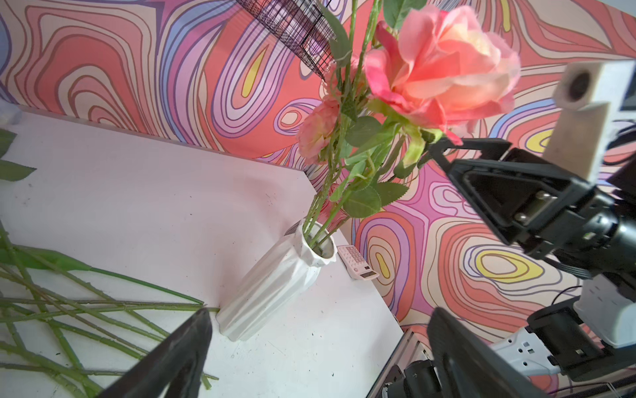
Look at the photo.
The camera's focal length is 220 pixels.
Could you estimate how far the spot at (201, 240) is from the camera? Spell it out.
Four hundred sixty-five millimetres

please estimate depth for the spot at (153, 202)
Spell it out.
Four hundred forty-eight millimetres

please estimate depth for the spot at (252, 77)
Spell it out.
Six hundred twenty-eight millimetres

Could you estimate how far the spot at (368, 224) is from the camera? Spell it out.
Nine hundred millimetres

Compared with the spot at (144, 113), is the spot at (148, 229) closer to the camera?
Yes

